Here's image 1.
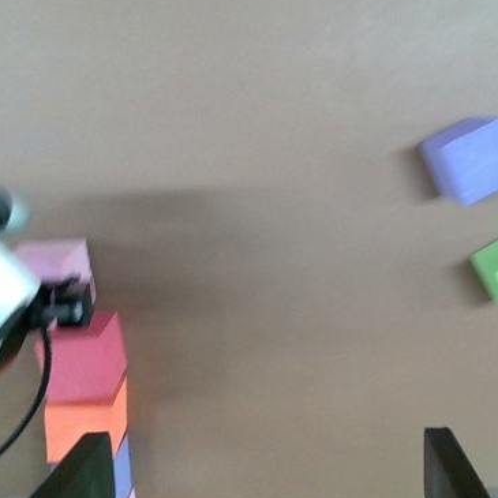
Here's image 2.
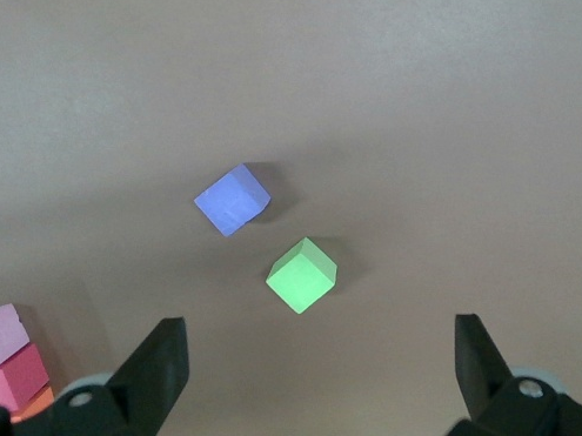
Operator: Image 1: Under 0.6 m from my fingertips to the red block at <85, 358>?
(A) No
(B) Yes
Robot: B
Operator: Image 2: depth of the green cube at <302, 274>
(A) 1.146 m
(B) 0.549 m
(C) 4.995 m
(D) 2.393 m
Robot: B
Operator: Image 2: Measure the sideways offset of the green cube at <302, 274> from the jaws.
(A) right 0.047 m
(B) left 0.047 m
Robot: B
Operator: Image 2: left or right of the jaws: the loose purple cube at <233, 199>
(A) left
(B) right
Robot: A
